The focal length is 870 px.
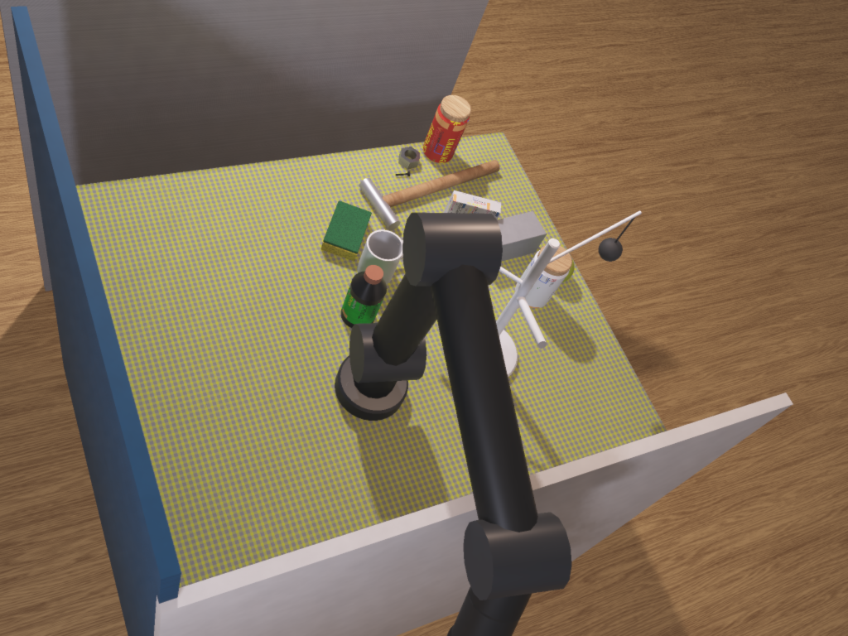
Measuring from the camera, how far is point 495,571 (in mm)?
973

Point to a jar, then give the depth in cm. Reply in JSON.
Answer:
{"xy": [446, 128], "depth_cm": 168.9}

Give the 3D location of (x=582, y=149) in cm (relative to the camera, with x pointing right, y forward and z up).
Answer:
(53.0, 291.3, 56.3)

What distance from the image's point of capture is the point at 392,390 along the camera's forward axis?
4.696ft

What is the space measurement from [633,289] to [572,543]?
111.4 cm

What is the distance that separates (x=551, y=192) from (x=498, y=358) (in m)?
1.81

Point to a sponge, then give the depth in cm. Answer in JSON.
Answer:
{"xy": [346, 230], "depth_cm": 158.3}

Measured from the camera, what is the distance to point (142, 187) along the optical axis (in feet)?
5.08

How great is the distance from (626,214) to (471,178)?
1.19 m

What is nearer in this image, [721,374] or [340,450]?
[340,450]

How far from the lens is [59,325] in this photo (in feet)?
5.92

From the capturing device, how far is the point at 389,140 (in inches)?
83.92

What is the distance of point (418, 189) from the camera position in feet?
5.54

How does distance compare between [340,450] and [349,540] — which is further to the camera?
[340,450]

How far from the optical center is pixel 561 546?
1.00 metres

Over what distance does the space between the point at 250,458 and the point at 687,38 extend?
2776 millimetres

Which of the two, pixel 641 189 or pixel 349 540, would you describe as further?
pixel 641 189

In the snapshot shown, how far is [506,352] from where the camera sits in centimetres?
155.9

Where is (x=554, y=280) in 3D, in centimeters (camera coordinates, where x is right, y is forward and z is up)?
(23.3, 156.1, 6.7)
